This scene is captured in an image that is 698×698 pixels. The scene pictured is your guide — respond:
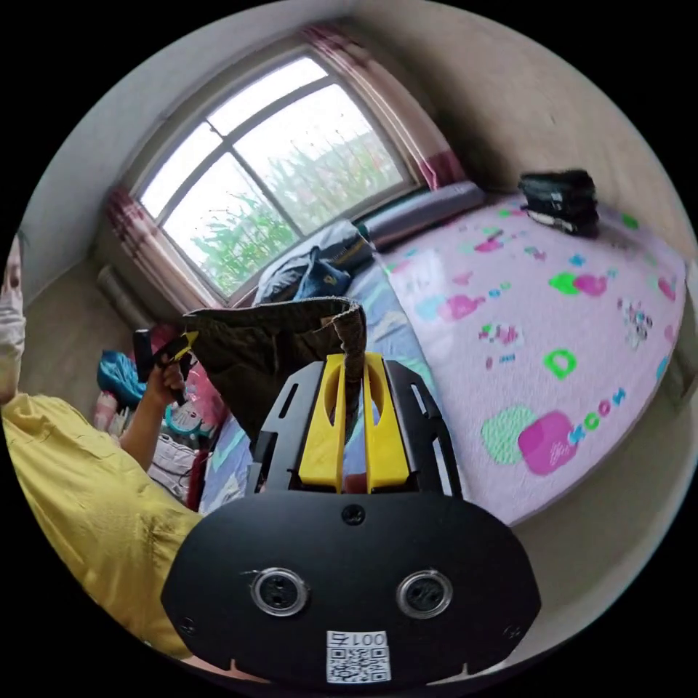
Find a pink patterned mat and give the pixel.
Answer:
(553,312)

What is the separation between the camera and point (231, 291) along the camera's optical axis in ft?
6.086

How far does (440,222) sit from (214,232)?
1936 millimetres

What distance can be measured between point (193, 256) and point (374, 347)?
2.133m

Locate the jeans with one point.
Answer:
(269, 334)

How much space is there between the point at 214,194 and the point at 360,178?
126.5 centimetres

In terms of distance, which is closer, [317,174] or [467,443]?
[467,443]

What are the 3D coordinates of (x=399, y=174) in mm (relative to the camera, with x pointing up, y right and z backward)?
(1481, 396, -1258)

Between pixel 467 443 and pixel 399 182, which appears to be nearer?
pixel 467 443

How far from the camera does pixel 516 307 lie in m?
0.489

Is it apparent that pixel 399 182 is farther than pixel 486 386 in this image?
Yes

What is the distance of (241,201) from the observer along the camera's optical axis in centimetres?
132.5

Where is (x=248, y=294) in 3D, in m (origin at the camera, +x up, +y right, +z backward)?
(0.551, -0.931, -1.671)

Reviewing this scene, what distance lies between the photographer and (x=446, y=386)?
48.9 centimetres

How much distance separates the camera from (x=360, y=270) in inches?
44.82

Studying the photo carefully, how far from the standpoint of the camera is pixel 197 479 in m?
0.653

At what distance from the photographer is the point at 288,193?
53.26 inches

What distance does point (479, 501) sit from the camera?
291 mm

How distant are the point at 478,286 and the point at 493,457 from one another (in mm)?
580
